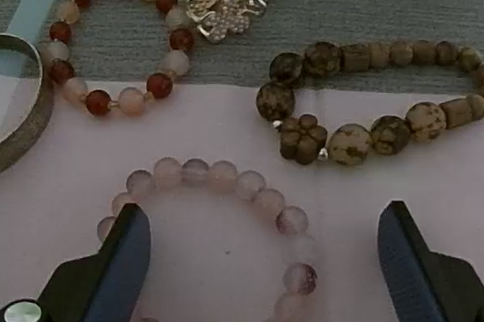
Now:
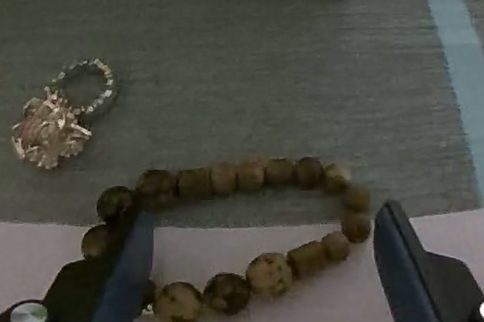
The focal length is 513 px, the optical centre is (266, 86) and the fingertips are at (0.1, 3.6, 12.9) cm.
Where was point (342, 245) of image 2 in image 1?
[482, 105]
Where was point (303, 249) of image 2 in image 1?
[453, 102]
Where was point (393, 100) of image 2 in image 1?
out of view
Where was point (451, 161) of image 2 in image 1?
out of view
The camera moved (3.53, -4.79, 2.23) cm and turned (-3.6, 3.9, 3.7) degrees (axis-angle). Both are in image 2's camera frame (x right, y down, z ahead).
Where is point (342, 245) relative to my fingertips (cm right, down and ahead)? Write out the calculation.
In image 1: (482, 105)
Lens distortion: significant, but it mostly cancels in the depth
Without the rotation = (482, 105) rotated by (3.6, -3.9, -3.7) degrees = (442, 60)
Parallax in y = 60 - 245 = -185 px
Pixels from centre = 60 - 86 = -26 px
Depth = (focal length × move down - pixels from centre × move ahead) / parallax = (513 × (-4.79) - (-26) × 2.23) / (-185) = (-2457.27 - (-57.98)) / (-185) = -2399.29 / (-185) = 13.0 cm
Right of the camera ≈ 2.0 cm
Down from the camera ≈ 4.2 cm
From the fingertips = (right, down, depth) - fingertips = (2.0, 4.2, 13.0) - (0.1, 3.6, 12.9) = (1.9, 0.6, 0.1) cm
Between the fingers? yes
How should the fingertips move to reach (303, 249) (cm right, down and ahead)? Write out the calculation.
In image 1: (453, 102)
Lens distortion: small
Without the rotation = (453, 102) rotated by (3.6, -3.9, -3.7) degrees = (414, 59)
Parallax in y = 59 - 249 = -190 px
Pixels from centre = 59 - 86 = -27 px
Depth = (focal length × move down - pixels from centre × move ahead) / parallax = (513 × (-4.79) - (-27) × 2.23) / (-190) = (-2457.27 - (-60.21)) / (-190) = -2397.06 / (-190) = 12.6 cm
Right of the camera ≈ 0.9 cm
Down from the camera ≈ 4.2 cm
From the fingertips = (right, down, depth) - fingertips = (0.9, 4.2, 12.6) - (0.1, 3.6, 12.9) = (0.8, 0.6, -0.3) cm
Between the fingers? yes
